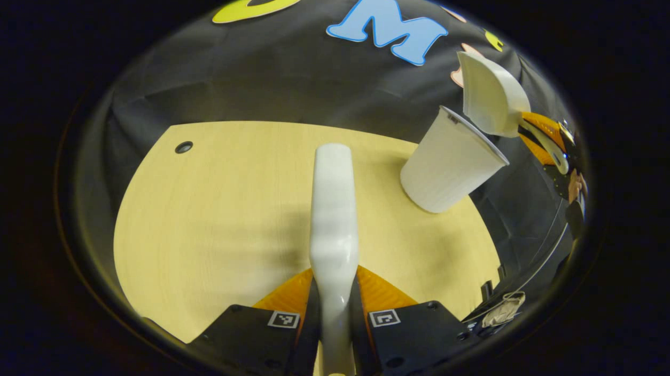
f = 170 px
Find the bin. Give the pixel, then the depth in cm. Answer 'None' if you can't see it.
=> (448, 164), 27.1 cm
